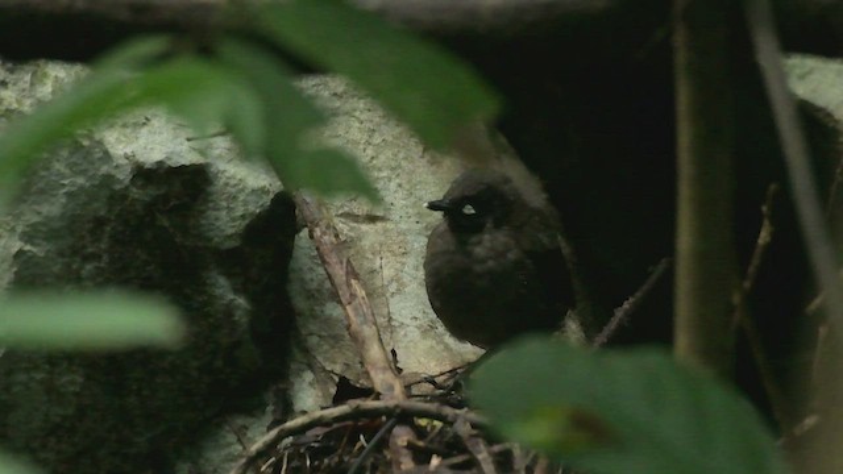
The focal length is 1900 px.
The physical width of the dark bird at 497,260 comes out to 5 centimeters.
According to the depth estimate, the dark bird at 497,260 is 73 centimeters from the camera.
